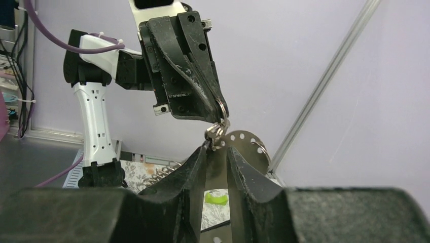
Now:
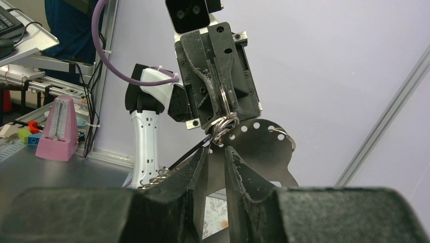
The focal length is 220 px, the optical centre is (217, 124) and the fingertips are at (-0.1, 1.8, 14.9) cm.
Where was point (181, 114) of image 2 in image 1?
[130, 82]
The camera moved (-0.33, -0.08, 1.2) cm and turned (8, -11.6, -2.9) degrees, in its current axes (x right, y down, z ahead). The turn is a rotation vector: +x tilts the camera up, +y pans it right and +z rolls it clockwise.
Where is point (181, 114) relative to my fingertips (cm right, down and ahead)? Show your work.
In image 1: (130, 82)
Lens distortion: small
Corrected for the turn = (130, 82) rotated by (-8, 11.6, 2.9) degrees = (181, 112)
Disparity in y = 112 - 114 = -2 px, too small to triangulate
Estimated depth: about 34.3 cm
Right of the camera = (x - centre x) * depth / focal length = (181 - 217) * 34.3 / 220 = -5.6 cm
Down from the camera = (y - centre y) * depth / focal length = (114 - 124) * 34.3 / 220 = -1.6 cm
Offset = (right, down, depth) - fingertips = (-5.6, -1.6, 34.3) - (-0.1, 1.8, 14.9) = (-5.5, -3.4, 19.4) cm
If I closed now, would that point be between the fingertips? no
